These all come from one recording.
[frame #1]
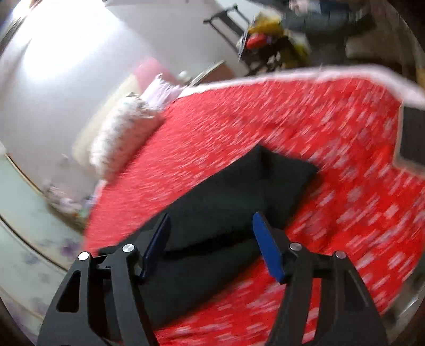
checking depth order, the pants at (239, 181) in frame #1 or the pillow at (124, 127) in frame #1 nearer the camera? the pants
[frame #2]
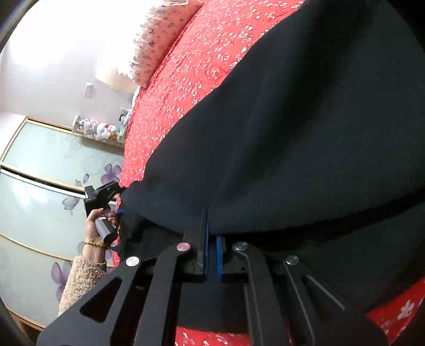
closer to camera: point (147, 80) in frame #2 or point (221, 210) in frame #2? point (221, 210) in frame #2
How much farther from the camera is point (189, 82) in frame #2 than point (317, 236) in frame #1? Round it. 6 inches
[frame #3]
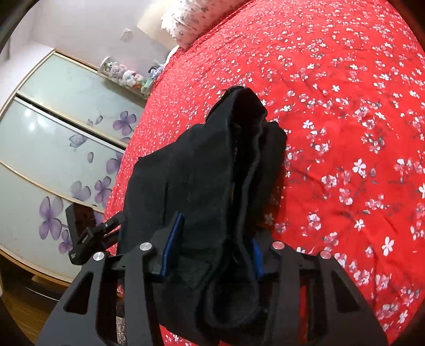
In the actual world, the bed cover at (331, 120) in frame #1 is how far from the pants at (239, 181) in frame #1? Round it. 6 inches
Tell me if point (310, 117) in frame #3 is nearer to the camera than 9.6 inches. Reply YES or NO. YES
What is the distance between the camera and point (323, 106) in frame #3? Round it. 5 inches
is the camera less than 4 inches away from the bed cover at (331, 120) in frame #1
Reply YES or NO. NO
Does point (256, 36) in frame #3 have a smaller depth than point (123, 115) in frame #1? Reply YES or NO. YES
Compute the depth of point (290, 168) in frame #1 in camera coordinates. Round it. 7 inches
